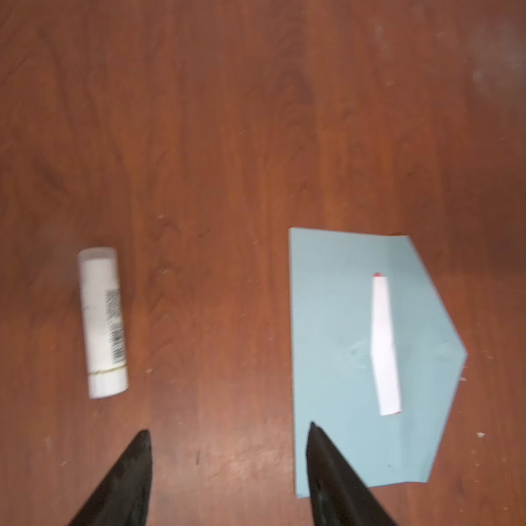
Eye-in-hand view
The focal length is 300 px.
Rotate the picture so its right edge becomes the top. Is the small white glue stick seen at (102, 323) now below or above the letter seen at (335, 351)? Below
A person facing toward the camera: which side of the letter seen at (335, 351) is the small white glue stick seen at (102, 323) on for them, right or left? Right
